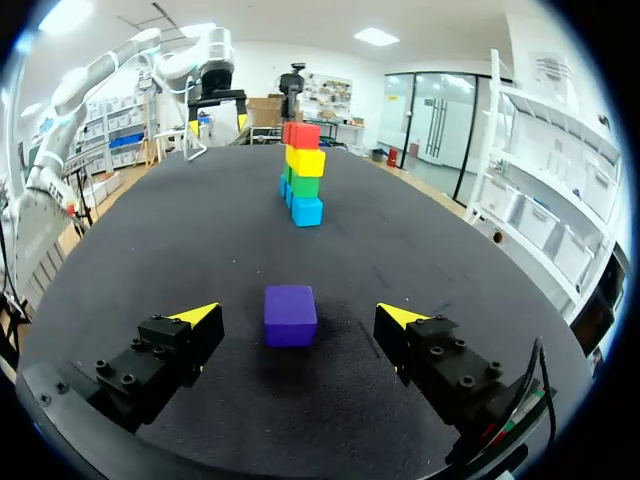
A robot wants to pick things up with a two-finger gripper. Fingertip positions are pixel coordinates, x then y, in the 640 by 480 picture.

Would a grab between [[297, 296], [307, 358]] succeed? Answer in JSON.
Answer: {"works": true}

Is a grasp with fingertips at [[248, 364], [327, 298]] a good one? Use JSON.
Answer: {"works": true}

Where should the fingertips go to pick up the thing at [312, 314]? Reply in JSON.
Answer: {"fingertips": [[250, 323], [327, 324]]}

